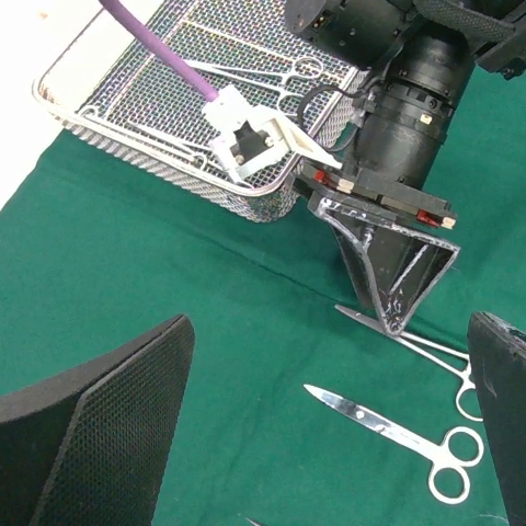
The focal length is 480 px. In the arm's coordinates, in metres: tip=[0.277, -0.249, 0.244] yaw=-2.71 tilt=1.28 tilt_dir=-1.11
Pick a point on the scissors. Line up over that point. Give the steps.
Scissors: at (436, 452)
Going straight down, the gripper lands at: (363, 406)
Offset right in the picture ≈ 0.052 m
Offset up in the picture ≈ -0.033 m
Picture right, in the arm's axes = (cos(yaw), sin(yaw)) = (cos(-2.71), sin(-2.71)) = (-0.908, -0.418)
Picture up, in the arm's axes = (-sin(yaw), cos(yaw)) = (0.418, -0.908)
Move = offset right × picture right + offset up × picture up = 0.052 × (-0.908, -0.418) + (-0.033) × (0.418, -0.908) = (-0.061, 0.008) m
New position = tip + move = (0.277, -0.249) + (-0.061, 0.008) = (0.216, -0.241) m
Distance to move = √((-0.061)² + 0.008²) = 0.062 m
Lined up before the move (within 0.02 m)? 0.062 ≥ 0.02, so no
